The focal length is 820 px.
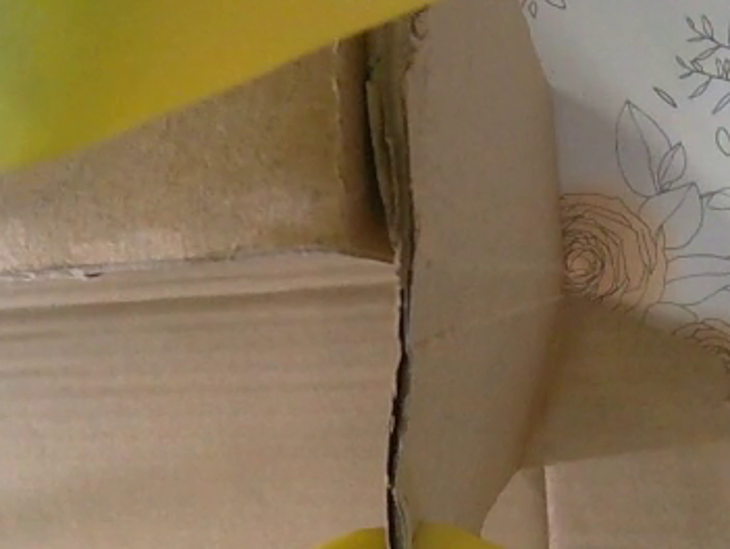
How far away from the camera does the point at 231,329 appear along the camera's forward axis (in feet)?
0.800

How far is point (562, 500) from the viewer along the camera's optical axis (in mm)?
214

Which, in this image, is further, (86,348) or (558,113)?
(86,348)

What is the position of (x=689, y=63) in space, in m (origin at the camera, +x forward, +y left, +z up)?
(0.208, -0.085, 0.055)

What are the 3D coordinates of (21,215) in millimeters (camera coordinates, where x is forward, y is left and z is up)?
(68, 29, 5)

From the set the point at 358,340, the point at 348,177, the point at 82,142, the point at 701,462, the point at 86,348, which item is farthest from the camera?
the point at 86,348

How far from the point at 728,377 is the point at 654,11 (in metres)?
0.097

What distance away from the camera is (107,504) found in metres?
0.254

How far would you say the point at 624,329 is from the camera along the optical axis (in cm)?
21.0

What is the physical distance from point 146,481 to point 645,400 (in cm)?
14.9

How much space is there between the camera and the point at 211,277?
0.809 feet

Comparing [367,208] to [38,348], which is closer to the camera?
[367,208]

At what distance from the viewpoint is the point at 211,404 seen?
245 mm

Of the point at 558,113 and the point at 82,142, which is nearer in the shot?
the point at 82,142

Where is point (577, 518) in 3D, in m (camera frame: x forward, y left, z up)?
(0.212, -0.056, -0.064)

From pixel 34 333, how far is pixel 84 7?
0.249 m

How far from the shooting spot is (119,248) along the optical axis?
65 mm

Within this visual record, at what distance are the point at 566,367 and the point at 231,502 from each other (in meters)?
0.106

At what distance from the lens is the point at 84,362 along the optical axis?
0.258 metres

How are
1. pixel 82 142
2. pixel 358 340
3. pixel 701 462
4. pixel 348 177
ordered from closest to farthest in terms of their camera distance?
pixel 82 142, pixel 348 177, pixel 701 462, pixel 358 340

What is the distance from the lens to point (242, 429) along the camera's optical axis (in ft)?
0.792

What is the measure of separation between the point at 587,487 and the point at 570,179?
0.267 ft

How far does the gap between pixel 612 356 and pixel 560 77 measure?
7.6cm
